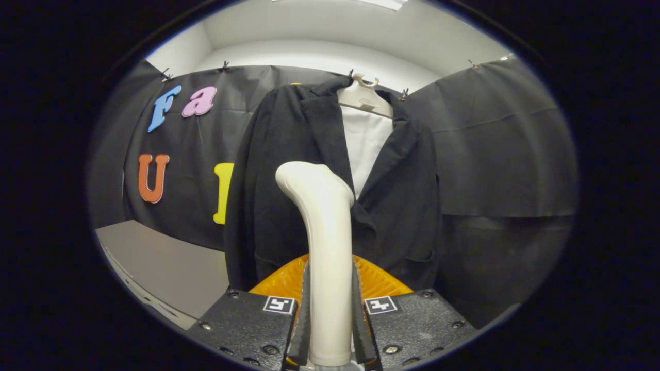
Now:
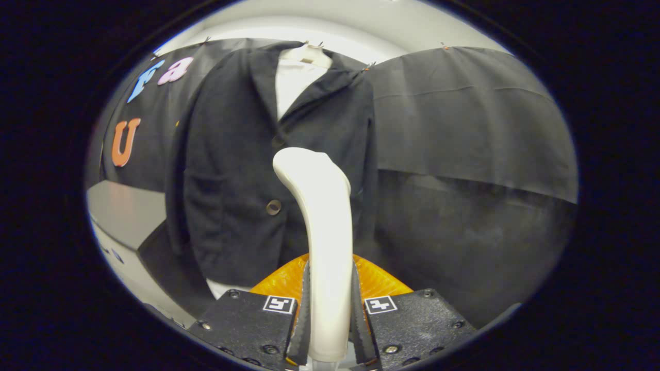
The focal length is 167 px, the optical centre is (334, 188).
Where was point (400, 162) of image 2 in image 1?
[456, 205]
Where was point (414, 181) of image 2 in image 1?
[469, 223]
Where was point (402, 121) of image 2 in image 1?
[453, 161]
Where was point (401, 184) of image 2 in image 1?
[455, 227]
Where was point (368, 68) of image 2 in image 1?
[404, 98]
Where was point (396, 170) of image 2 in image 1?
[452, 213]
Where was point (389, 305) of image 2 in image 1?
on the gripper
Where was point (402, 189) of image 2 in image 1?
[458, 232]
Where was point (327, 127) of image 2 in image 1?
[406, 194]
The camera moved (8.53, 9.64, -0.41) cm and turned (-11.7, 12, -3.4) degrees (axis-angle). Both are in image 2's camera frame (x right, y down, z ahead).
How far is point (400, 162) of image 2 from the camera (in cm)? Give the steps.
Match in image 1: (456, 205)
Lens distortion: too large to triangulate
Estimated depth ≈ 56.6 cm
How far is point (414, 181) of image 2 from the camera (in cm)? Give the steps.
Match in image 1: (469, 223)
Lens distortion: too large to triangulate
Estimated depth ≈ 52.8 cm
